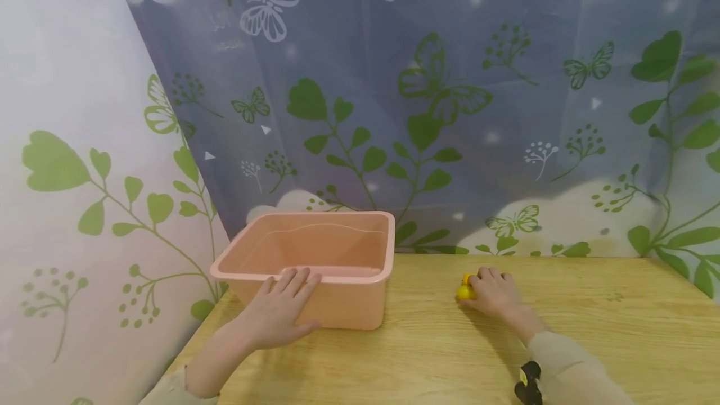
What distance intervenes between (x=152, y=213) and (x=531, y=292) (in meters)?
0.761

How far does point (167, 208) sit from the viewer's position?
0.532 meters

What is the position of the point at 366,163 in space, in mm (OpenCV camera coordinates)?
(14, -93, 596)

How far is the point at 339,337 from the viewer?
1.756 ft

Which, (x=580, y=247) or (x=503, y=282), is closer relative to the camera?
(x=503, y=282)

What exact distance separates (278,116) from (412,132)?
0.270m

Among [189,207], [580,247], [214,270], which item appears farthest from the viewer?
[580,247]

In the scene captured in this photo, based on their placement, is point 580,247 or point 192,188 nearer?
point 192,188

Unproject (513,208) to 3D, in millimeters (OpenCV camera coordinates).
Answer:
(335, 14, 618)

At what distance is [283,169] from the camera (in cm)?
63.6

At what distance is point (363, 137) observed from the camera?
1.872 ft

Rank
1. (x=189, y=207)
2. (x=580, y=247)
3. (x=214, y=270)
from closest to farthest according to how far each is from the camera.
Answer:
(x=214, y=270) < (x=189, y=207) < (x=580, y=247)

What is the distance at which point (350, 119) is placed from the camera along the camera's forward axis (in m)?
0.552

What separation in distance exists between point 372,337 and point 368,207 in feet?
0.975

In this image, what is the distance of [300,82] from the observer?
1.718ft

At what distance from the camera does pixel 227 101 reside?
1.895 feet

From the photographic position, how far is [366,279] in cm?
46.9

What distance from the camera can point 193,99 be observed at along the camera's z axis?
0.597 metres

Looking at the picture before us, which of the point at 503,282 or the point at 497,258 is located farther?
the point at 497,258

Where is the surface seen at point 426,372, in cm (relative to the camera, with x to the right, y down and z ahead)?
(10.9, 30.8, 46.2)

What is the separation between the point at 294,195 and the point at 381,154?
0.782 feet

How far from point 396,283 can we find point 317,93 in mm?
472

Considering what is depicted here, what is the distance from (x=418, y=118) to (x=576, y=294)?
1.653 ft
